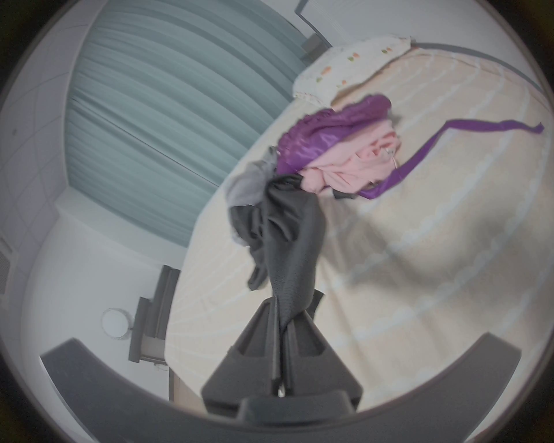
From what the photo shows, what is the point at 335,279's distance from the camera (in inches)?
7.90

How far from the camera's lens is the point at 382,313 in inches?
5.24

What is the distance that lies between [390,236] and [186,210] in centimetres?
228.0

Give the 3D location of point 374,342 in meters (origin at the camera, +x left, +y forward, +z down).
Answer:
(-0.113, 0.123, 0.138)

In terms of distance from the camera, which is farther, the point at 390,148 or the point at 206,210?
the point at 206,210

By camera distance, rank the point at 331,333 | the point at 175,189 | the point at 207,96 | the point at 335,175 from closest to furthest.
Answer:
the point at 331,333 < the point at 335,175 < the point at 207,96 < the point at 175,189

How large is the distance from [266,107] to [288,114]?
0.550 meters

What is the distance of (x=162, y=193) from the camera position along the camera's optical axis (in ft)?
5.431

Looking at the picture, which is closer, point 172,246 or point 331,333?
point 331,333

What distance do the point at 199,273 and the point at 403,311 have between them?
800mm

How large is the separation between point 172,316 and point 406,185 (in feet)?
4.458

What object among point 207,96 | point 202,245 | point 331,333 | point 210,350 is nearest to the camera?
point 331,333

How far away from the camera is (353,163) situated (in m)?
0.210

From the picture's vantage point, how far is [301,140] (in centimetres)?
25.6

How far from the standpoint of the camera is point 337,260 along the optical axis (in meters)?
0.211

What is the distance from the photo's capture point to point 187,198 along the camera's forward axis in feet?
5.819

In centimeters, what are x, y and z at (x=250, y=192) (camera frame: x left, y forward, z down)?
(7.4, 42.2, -8.4)

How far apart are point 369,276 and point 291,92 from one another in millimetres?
1480

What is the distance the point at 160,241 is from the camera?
223.5cm

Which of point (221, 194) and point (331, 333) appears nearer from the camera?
point (331, 333)

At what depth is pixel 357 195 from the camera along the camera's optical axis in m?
0.230

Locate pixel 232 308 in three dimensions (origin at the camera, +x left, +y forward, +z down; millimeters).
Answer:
(120, 359, 234)

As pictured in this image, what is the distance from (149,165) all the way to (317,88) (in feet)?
6.198
